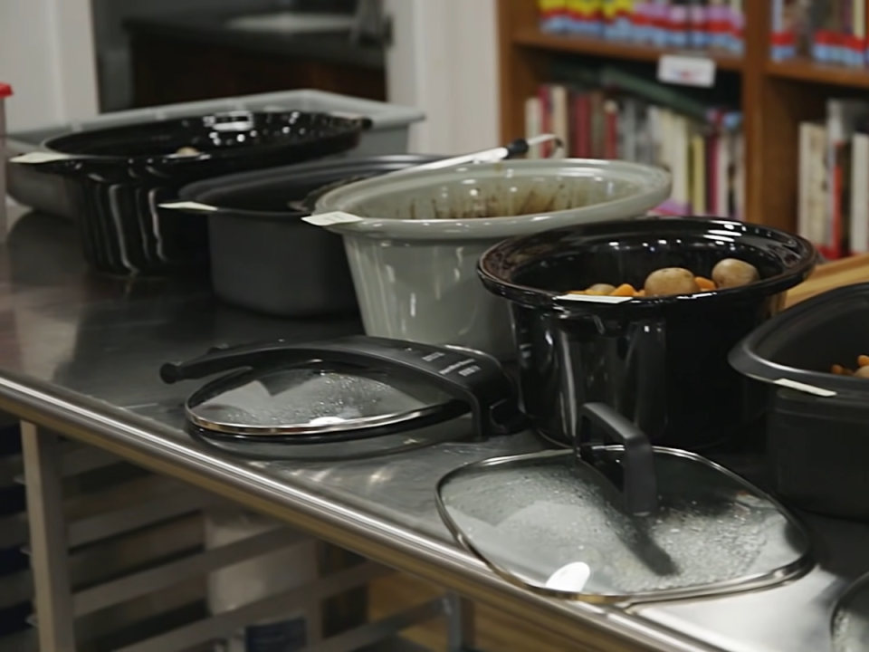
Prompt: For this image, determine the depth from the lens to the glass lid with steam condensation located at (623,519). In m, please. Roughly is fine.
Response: 1.8

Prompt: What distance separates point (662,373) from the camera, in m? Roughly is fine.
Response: 2.0

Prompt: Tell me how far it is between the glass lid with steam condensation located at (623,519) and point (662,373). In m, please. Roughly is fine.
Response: 0.2

